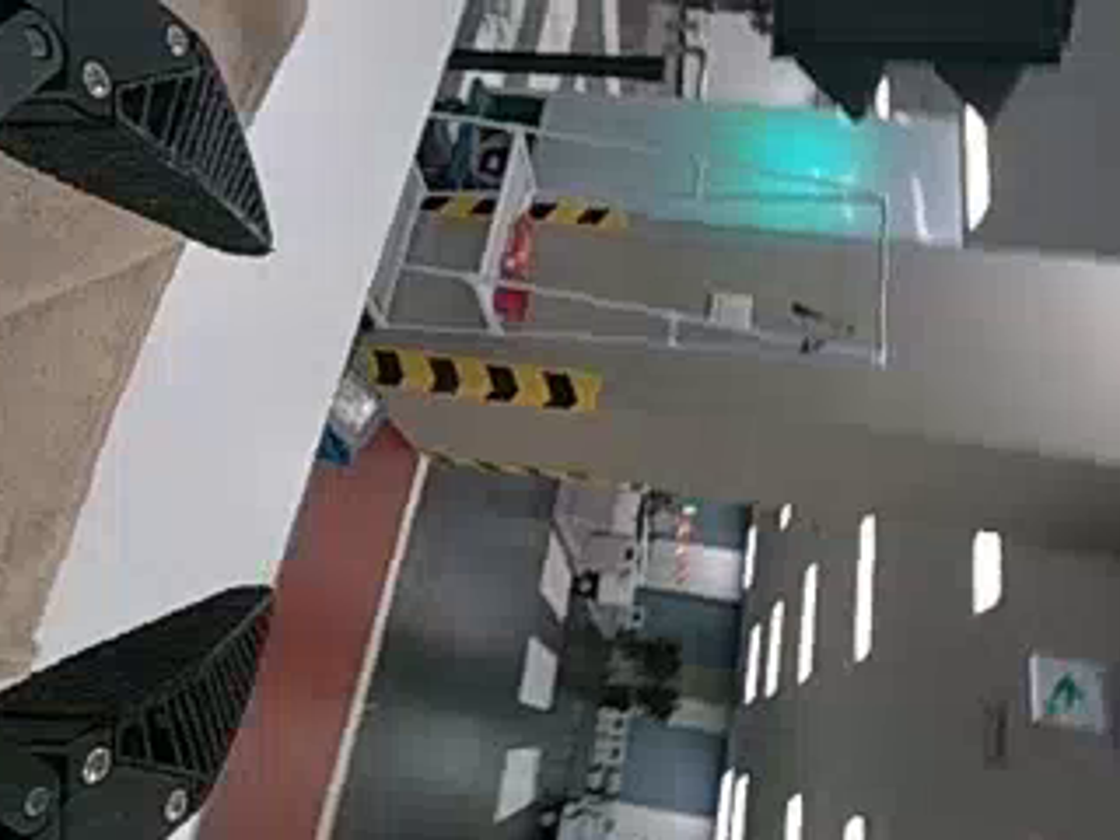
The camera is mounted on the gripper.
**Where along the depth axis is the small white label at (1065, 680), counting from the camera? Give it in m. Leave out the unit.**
2.692

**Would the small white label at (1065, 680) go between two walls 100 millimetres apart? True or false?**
False.

